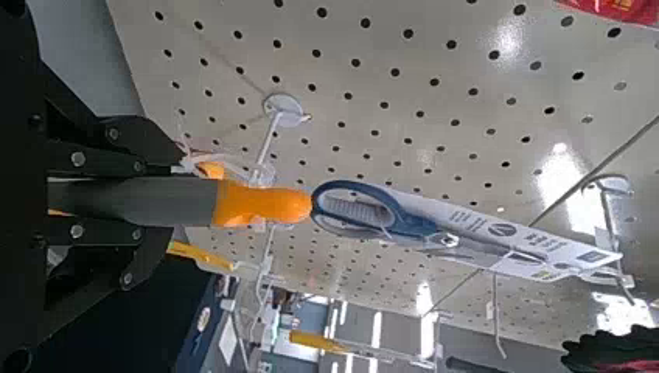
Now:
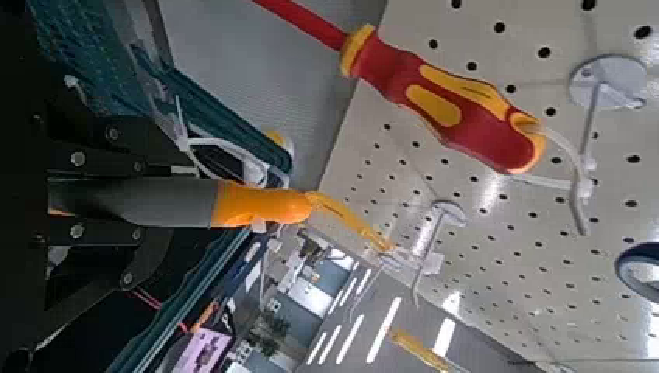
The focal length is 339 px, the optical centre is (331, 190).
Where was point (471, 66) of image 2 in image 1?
[213, 119]
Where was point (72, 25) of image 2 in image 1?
out of view
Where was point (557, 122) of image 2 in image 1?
[282, 139]
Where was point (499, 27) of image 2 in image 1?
[209, 92]
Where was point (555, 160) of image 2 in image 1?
[302, 163]
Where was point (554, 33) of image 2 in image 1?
[237, 89]
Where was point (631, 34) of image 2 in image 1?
[272, 81]
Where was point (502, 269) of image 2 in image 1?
[342, 251]
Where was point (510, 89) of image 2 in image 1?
[244, 126]
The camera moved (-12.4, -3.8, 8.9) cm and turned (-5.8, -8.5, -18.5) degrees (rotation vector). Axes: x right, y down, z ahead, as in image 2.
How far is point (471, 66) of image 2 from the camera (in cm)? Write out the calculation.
Match in image 1: (213, 119)
Lens distortion: small
With the camera's turn undone = (213, 119) rotated by (5.8, 8.5, 18.5) degrees = (297, 60)
Shift in x = 297 − 471 = -174 px
Pixels from centre = 297 − 331 = -34 px
Depth = (focal length × move right − pixels from centre × move ahead) ÷ shift = (339 × (-12.4) − (-34) × 8.9) ÷ (-174) = (-4203.6 − (-302.6)) ÷ (-174) = -3901 ÷ (-174) = 22.4 cm
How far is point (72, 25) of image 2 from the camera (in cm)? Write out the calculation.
Match in image 1: out of view, so can't triangulate
Depth by eye ≈ 23.2 cm
